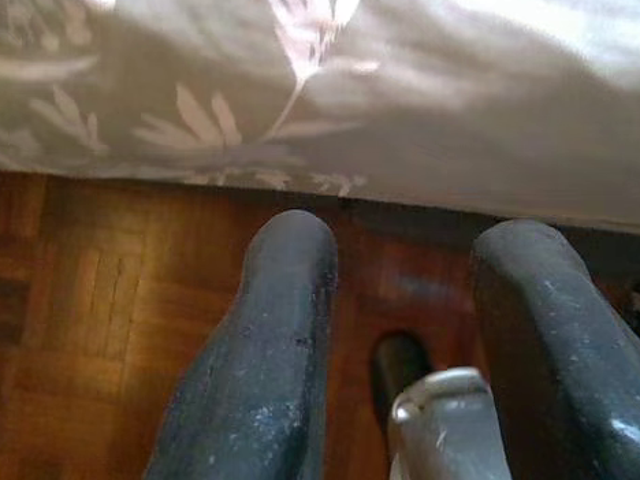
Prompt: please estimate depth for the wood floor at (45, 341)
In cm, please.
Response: around 68.7 cm

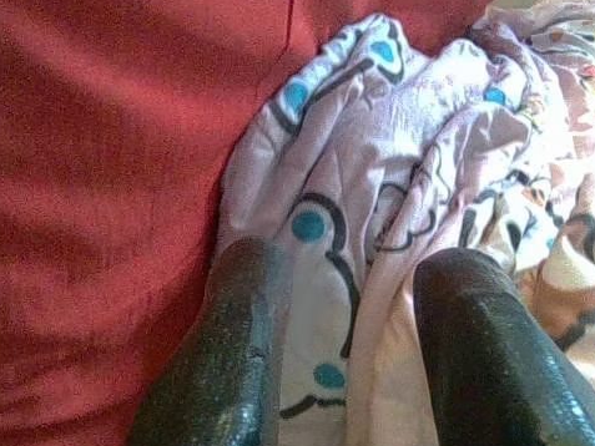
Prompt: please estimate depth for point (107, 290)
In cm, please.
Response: around 32.9 cm

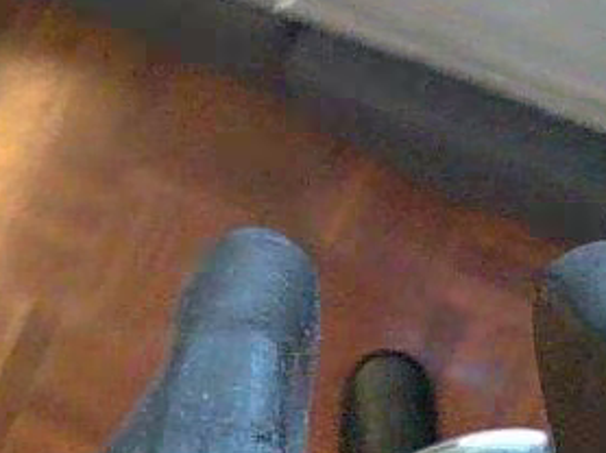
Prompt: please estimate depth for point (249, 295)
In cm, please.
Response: around 8.3 cm

